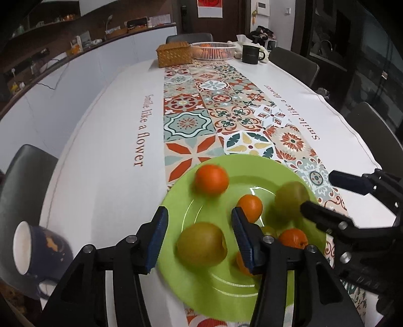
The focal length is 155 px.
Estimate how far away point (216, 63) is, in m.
0.586
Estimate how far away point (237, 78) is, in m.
0.456
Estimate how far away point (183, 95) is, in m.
0.383
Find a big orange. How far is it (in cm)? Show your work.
Location: (212, 180)
Endpoints: (194, 176), (228, 184)
Size in pixels = sqrt((228 - 194)^2 + (184 - 176)^2) = 35 px
Actual size ≈ 4.3 cm
Distance = focal length * actual size / size in pixels = 155 * 4.3 / 35 = 19.0 cm
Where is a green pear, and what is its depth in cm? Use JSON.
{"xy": [201, 244], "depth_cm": 12.6}
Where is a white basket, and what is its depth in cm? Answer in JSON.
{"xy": [213, 50], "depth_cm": 57.0}
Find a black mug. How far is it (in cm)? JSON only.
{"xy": [251, 54], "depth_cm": 55.6}
